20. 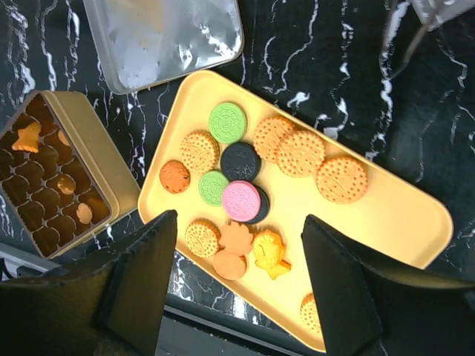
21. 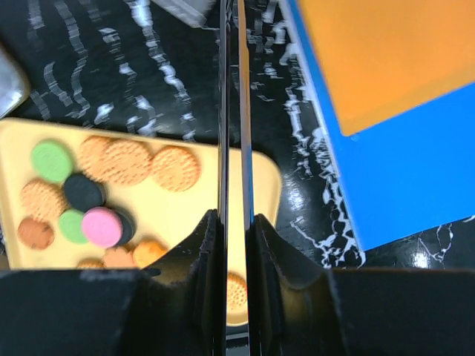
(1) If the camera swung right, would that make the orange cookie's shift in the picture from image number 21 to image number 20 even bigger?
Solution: no
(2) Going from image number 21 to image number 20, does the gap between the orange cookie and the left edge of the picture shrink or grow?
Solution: grow
